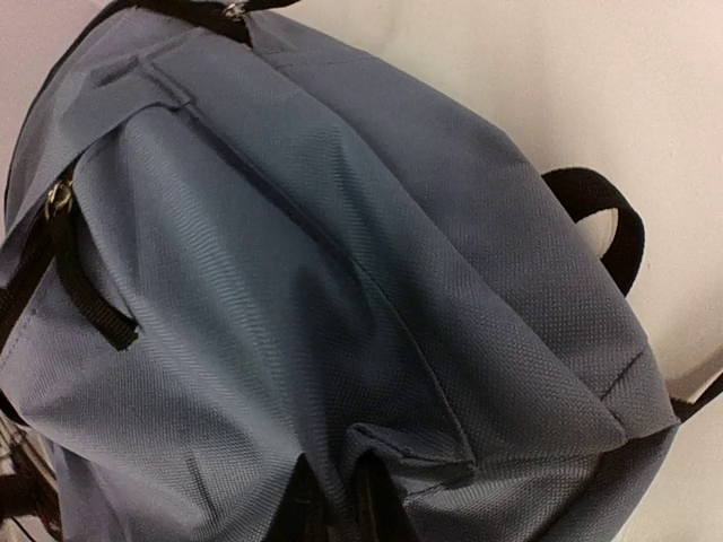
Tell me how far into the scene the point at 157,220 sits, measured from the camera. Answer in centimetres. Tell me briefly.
Somewhere near 10.6cm.
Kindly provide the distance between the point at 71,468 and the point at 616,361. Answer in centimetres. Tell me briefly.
About 23.8cm.
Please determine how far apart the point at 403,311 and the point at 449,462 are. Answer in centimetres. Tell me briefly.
~4.2cm
